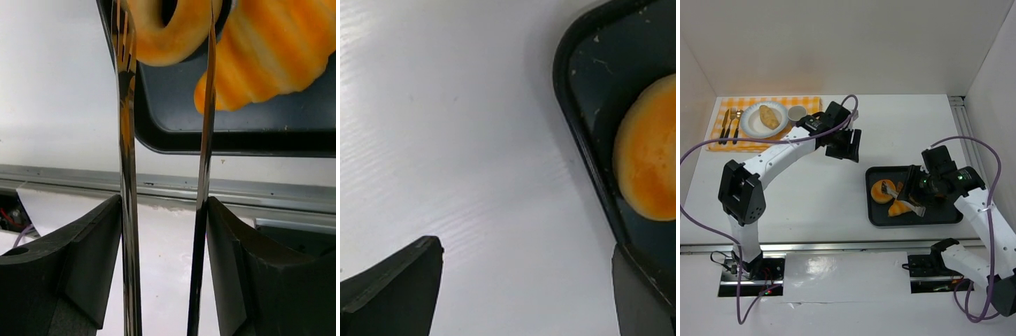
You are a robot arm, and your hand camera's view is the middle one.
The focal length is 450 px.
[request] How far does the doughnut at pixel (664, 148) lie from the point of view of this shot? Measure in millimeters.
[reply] roughly 270 mm
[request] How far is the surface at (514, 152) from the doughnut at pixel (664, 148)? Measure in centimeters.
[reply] roughly 9.3 cm
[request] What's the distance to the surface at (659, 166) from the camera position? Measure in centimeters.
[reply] roughly 27.4 cm
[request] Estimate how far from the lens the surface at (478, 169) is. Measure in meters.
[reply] roughly 0.289 m
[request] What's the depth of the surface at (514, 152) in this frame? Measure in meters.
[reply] roughly 0.292 m
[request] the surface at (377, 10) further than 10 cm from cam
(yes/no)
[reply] yes
